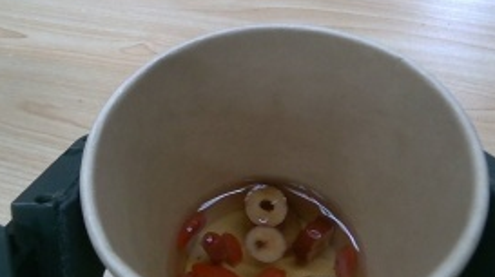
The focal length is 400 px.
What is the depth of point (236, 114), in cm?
11.4
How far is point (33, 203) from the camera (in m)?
0.065
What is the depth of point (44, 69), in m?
0.218
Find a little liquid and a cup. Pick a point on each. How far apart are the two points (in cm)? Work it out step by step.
Little liquid: pixel (269, 265), depth ≈ 11.8 cm
Cup: pixel (289, 102), depth ≈ 11.1 cm
Gap across the image ≈ 4.9 cm
Depth gap = 11.8 - 11.1 = 0.7 cm
Distance = √(gap across the image² + depth gap²) = √(4.9² + 0.7²) = 4.9 cm
